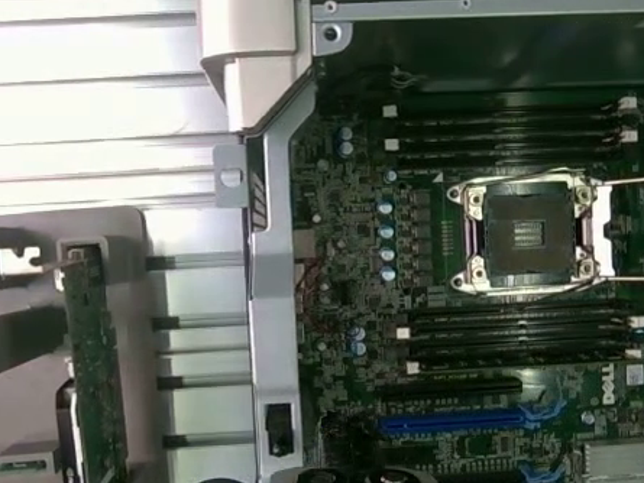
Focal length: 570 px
**What depth does the camera see the spot at pixel column 251, row 402 at?**
around 14.7 inches

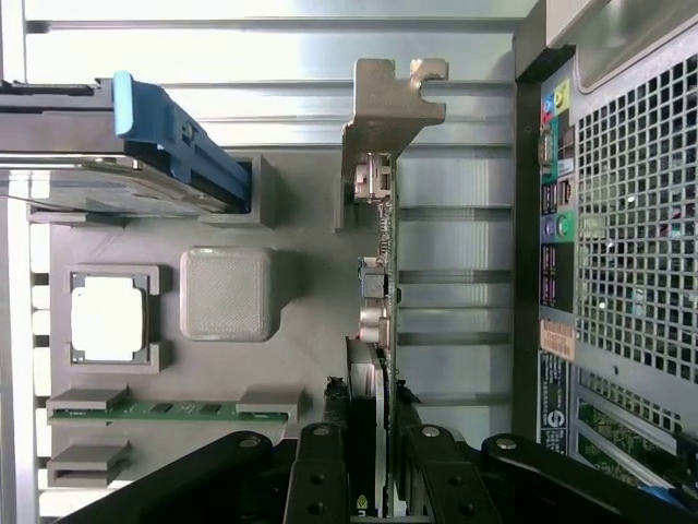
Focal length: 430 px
**What depth does the camera see the spot at pixel column 92, row 66 at?**
around 10.7 inches

